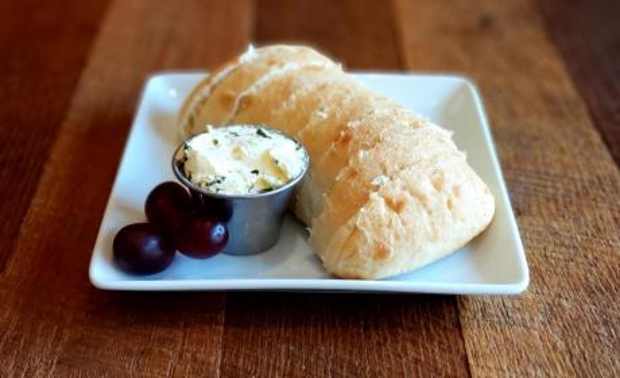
<question>What does the herbed butter at (241, 159) measure lengthwise (mm)? Roughly is fine. Digits only.</question>
<answer>55</answer>
<question>I'm curious how wide the red grape at (142, 249) is. [mm] Roughly is fine. Digits only.</question>
<answer>22</answer>
<question>open gripper how much for the metal ramekin at (244, 208) (mm)? Roughly is fine. Digits only.</question>
<answer>59</answer>
<question>In the real world, how wide is the bread loaf at (353, 162) (mm)? Roughly is fine. Digits only.</question>
<answer>67</answer>
<question>Can you estimate how long the white square plate at (291, 247) is (mm)? Roughly is fine. Digits only.</question>
<answer>184</answer>
